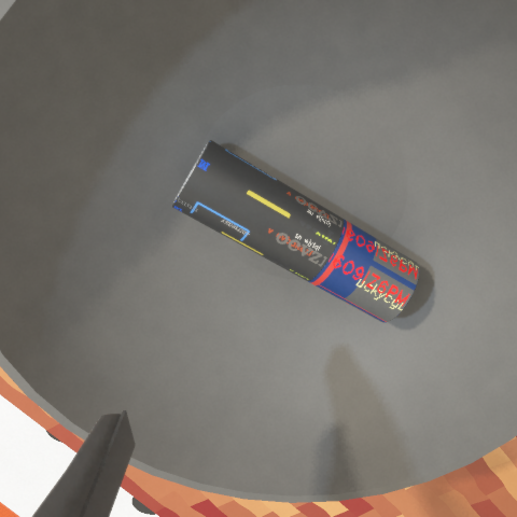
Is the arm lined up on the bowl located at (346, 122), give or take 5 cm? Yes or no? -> yes
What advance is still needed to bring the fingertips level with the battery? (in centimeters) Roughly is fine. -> The battery: 6 cm.
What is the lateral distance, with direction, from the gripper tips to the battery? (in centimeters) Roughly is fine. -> Should be 1 cm to the left.
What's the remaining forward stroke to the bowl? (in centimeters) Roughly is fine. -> It's 9 cm.
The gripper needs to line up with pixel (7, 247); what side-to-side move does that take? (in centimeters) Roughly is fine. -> 8 cm to the left or so.
